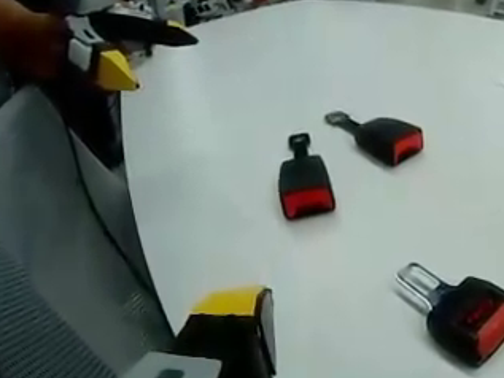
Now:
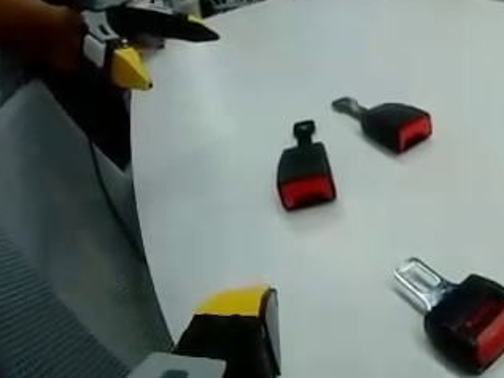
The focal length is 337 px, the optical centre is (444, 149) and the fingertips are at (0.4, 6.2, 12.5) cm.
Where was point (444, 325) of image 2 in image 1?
[446, 322]
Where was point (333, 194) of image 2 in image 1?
[332, 204]
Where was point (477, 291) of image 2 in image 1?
[475, 291]
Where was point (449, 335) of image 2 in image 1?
[450, 331]
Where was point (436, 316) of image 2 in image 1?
[438, 315]
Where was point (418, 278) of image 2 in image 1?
[418, 281]
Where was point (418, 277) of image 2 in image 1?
[418, 280]
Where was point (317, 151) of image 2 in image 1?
[315, 164]
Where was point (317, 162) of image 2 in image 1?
[316, 174]
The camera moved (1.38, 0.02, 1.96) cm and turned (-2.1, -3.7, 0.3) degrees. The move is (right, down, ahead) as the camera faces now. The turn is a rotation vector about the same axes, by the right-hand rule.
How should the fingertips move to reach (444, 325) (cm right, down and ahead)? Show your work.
In image 1: (446, 322)
Lens distortion: noticeable, but triangulation still works here
With the camera's turn undone = (446, 322) rotated by (2.1, 3.7, -0.3) degrees = (468, 307)
Shift in x = 468 − 444 = 24 px
Pixels from centre = 468 − 444 = 24 px
Depth = (focal length × move right − pixels from centre × move ahead) / shift = (337 × 1.38 − 24 × 1.96) / 24 = (465.06 − 47.04) / 24 = 418.02 / 24 = 17.4 cm
Right of the camera ≈ 0.0 cm
Down from the camera ≈ 10.1 cm
From the fingertips = (right, down, depth) − fingertips = (0.0, 10.1, 17.4) − (0.4, 6.2, 12.5) = (-0.4, 3.9, 4.9) cm
Is that point where the fingertips would close? no
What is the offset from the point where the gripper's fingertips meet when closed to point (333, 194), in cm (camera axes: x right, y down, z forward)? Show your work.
In image 1: (332, 204)
Lens distortion: small
With the camera's turn undone = (332, 204) rotated by (2.1, 3.7, -0.3) degrees = (356, 191)
Shift in x = 356 − 333 = 23 px
Pixels from centre = 356 − 444 = -88 px
Depth = (focal length × move right − pixels from centre × move ahead) / shift = (337 × 1.38 − (-88) × 1.96) / 23 = (465.06 − (-172.48)) / 23 = 637.54 / 23 = 27.7 cm
Right of the camera ≈ -9.5 cm
Down from the camera ≈ 3.8 cm
From the fingertips = (right, down, depth) − fingertips = (-9.5, 3.8, 27.7) − (0.4, 6.2, 12.5) = (-9.9, -2.4, 15.2) cm
Is that point where the fingertips would close? no
